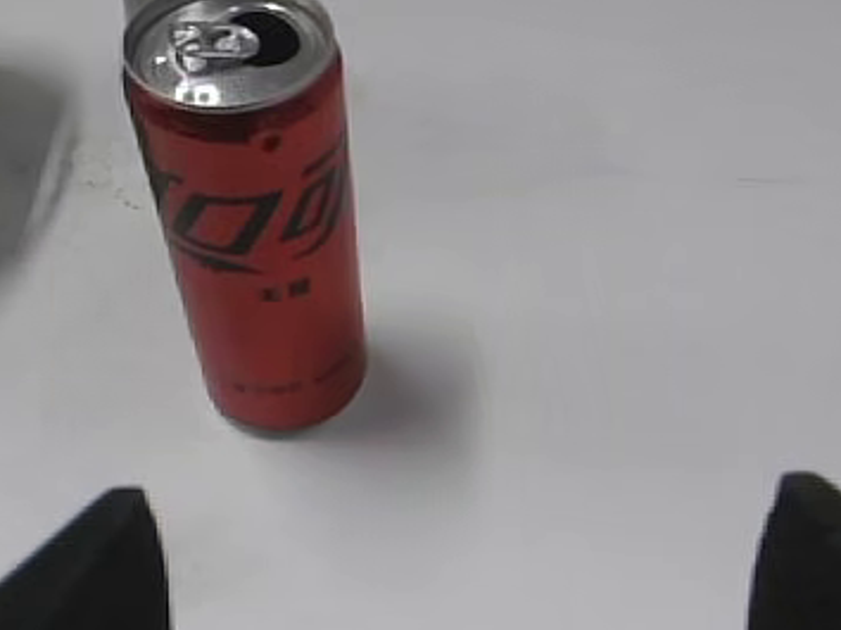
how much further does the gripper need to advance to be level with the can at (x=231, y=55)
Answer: 19.1 cm
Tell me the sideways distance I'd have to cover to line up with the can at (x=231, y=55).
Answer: Left 5.4 cm
